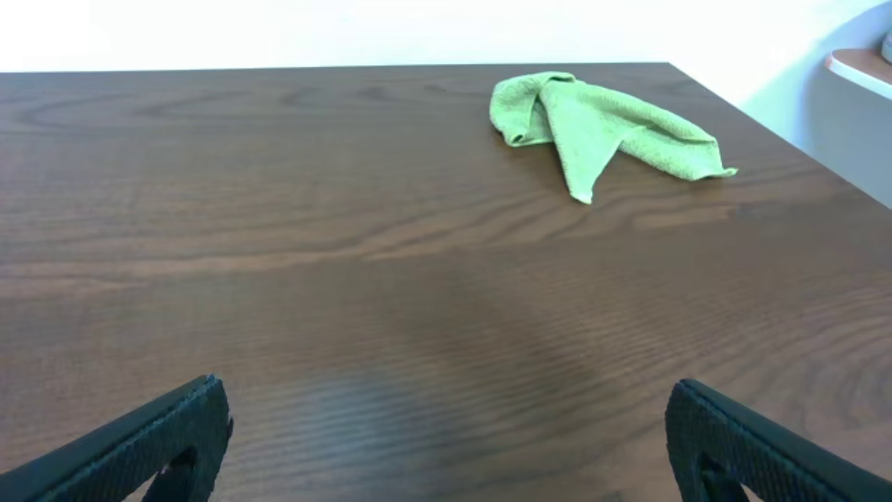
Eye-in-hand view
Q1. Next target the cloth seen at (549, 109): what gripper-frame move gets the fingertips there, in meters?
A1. right 0.101, then up 0.013, then forward 0.381

